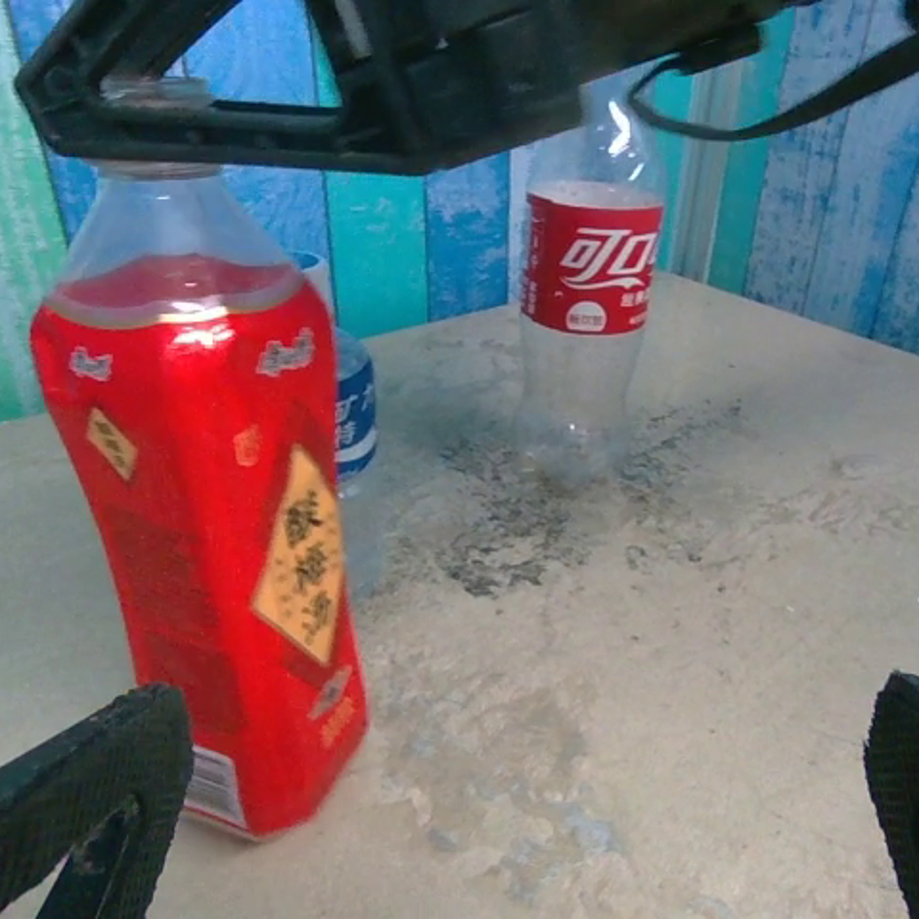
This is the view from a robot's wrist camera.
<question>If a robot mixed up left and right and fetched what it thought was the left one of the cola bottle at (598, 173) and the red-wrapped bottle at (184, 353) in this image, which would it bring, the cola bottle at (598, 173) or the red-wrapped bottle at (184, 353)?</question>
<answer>the cola bottle</answer>
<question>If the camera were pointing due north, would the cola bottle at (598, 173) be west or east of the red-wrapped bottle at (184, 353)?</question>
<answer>east</answer>
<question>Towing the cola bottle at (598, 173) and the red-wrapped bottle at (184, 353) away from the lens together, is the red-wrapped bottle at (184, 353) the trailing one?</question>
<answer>yes</answer>
